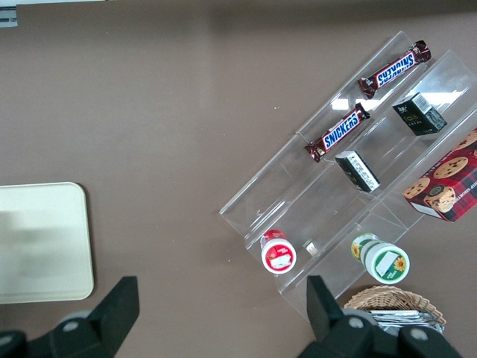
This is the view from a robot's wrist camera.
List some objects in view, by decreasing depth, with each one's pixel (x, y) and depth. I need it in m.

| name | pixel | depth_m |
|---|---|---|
| clear plastic tray | [319, 210] | 0.619 |
| chocolate bar | [320, 146] | 0.533 |
| small black box | [417, 112] | 0.468 |
| chocolate bar | [350, 162] | 0.455 |
| red white jar | [278, 256] | 0.411 |
| white green jar | [386, 262] | 0.378 |

